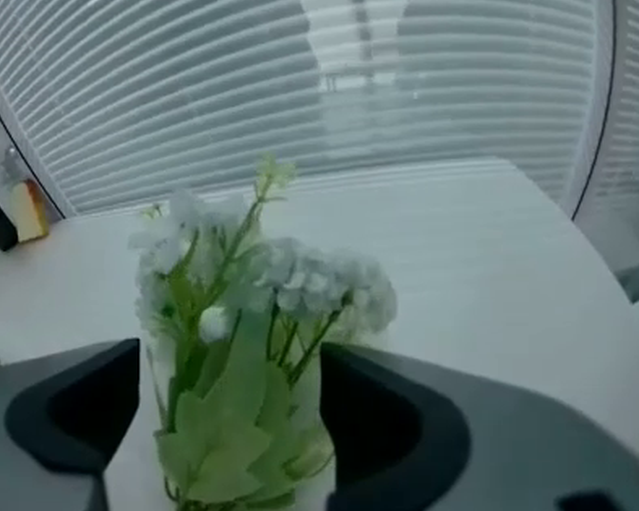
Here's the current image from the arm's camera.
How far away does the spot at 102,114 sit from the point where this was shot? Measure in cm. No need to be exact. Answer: 24
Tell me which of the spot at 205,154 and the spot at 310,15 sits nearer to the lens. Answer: spot at 310,15
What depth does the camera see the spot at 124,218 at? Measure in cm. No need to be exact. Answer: 32
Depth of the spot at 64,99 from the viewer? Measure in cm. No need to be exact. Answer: 21
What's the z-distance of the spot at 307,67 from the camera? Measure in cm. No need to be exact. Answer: 25
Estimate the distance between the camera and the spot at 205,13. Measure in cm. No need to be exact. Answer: 18
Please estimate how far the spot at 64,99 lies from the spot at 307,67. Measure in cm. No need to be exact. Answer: 40
